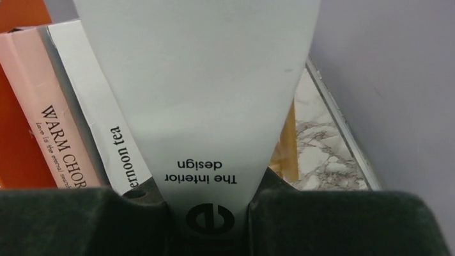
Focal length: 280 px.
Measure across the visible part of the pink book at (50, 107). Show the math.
True span ≈ 3.6 cm
Edges: (27, 118), (66, 101)
Span in pixels = √((66 - 27)² + (118 - 101)²) = 43 px
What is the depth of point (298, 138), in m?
0.49
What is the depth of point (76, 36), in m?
0.22
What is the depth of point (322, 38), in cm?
54.2
